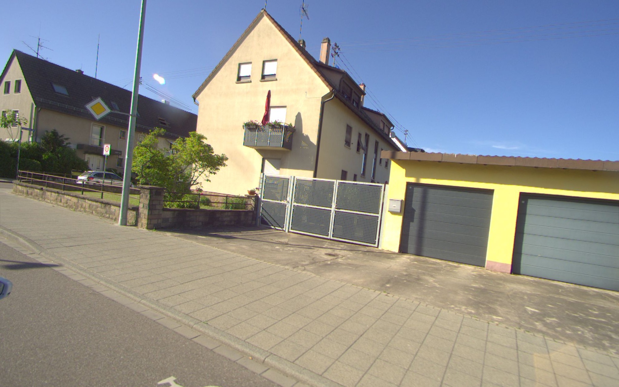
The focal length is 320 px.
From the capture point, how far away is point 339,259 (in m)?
7.84

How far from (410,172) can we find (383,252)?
8.14 ft

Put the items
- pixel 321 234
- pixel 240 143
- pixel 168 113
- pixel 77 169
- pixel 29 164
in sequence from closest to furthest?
pixel 321 234, pixel 240 143, pixel 29 164, pixel 77 169, pixel 168 113

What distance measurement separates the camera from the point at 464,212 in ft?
29.9

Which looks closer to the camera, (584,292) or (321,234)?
(584,292)

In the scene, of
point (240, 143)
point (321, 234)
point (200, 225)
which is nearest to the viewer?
point (200, 225)

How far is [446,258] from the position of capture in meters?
9.31

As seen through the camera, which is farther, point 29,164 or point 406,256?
point 29,164

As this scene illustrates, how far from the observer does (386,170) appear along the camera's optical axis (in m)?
28.9

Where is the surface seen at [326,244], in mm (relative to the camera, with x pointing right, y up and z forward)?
(487, -1276, 10028)

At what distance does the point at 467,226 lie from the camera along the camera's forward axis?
9.10m

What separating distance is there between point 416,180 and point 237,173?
38.4ft

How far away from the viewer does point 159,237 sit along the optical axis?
764cm

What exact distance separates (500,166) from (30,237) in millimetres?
11022

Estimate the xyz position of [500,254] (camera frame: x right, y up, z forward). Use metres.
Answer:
(5.13, -1.36, 8.62)

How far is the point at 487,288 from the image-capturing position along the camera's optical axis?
6482 millimetres

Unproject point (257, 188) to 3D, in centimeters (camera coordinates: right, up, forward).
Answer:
(-241, 59, 1442)

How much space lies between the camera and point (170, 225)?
355 inches

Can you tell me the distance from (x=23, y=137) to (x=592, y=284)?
37157 mm

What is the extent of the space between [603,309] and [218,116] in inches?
737

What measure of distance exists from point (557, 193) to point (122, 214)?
11.3m

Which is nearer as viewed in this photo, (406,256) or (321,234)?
(406,256)

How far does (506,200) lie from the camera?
28.1 feet
